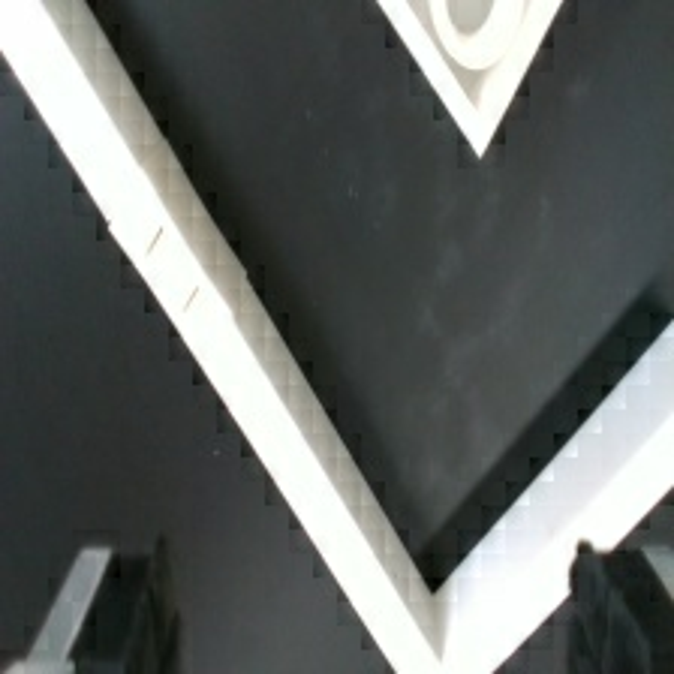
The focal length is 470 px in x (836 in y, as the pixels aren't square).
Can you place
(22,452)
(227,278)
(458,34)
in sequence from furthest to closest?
(22,452) → (227,278) → (458,34)

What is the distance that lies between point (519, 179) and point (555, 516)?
96 millimetres

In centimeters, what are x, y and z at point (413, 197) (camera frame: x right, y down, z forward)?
(3.4, -3.5, 22.1)

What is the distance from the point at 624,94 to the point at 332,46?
129 millimetres

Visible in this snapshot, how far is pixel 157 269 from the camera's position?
20.2 centimetres

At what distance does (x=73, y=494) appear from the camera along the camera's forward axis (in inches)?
10.34

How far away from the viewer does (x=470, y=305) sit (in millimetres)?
233

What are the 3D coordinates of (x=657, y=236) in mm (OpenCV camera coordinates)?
(148, -25, 224)

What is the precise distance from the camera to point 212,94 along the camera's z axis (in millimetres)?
212

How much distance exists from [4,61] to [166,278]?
90 mm

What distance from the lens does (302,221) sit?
225mm

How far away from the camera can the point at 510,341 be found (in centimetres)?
23.7

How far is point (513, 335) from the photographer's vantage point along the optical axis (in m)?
0.237

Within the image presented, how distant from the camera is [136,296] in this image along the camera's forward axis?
23.4 centimetres

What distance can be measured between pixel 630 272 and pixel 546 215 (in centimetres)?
4.5

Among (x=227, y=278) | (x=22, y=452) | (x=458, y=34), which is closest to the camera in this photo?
(x=458, y=34)

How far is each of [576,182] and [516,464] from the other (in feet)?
0.285

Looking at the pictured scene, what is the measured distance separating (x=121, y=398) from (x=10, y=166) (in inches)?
3.10

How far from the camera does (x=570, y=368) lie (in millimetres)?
240

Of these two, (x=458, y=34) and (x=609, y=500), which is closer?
(x=458, y=34)

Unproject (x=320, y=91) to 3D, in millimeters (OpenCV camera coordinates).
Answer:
(-9, -60, 211)

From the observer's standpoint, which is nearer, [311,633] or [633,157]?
[633,157]

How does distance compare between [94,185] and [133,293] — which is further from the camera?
[133,293]
